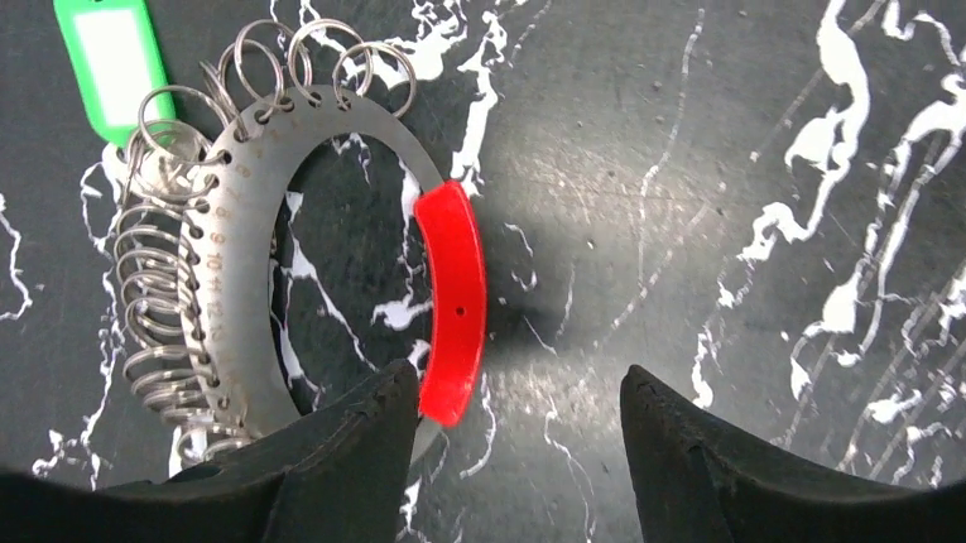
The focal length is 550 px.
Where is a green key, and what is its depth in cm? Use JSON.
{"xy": [111, 65], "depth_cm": 15.4}
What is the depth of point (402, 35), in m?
0.162
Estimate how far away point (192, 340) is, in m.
0.173
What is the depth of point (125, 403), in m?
0.179
